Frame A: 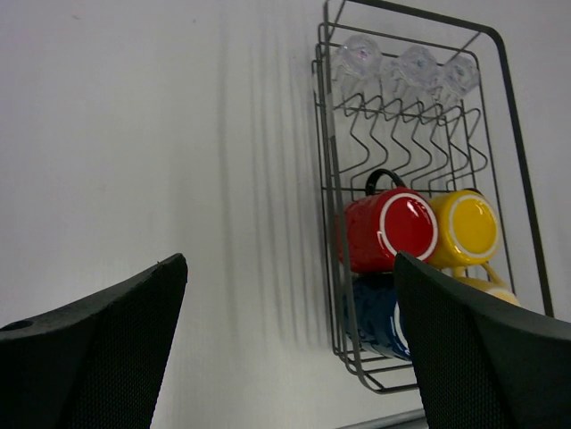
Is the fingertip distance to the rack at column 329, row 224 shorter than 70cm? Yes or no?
yes
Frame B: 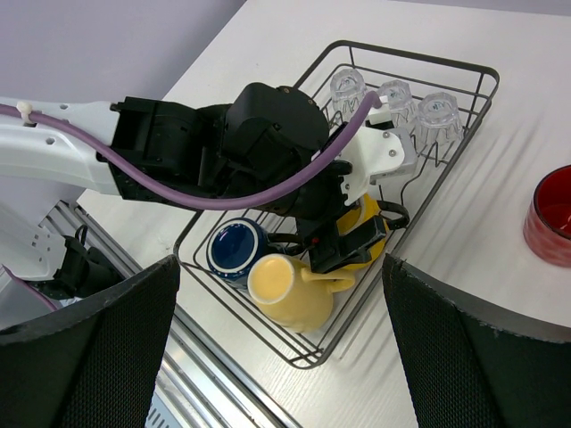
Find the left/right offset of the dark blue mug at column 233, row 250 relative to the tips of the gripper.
5.8cm to the left, roughly.
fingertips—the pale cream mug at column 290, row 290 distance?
Close to 22.1cm.
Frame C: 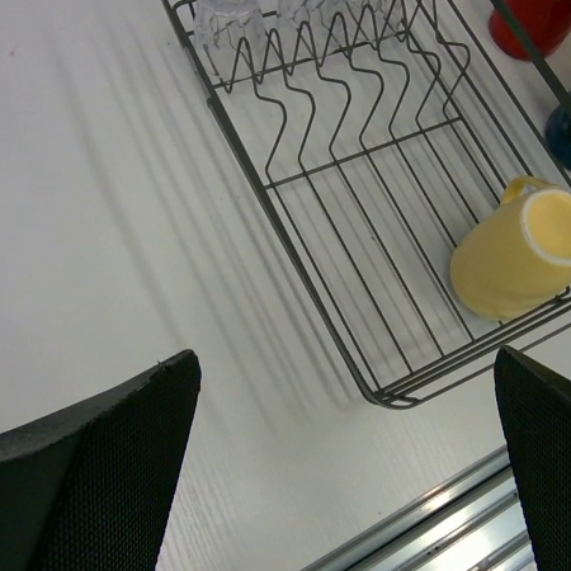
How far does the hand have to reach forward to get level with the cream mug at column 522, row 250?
Looks like 14.9cm.
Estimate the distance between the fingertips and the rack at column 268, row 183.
Around 31.9cm to the rack at column 268, row 183.
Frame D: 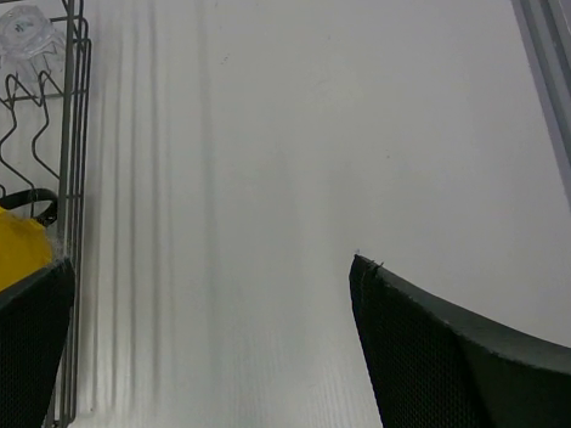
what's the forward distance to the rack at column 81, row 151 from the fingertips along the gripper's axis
26.0cm along the approach axis.
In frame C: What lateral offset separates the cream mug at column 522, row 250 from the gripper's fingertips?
Close to 11.5cm to the right.
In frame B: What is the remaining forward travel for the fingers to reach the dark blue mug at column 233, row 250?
That'd be 16.6cm.
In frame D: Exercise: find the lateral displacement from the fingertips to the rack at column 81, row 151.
I'd say 12.9cm to the left.
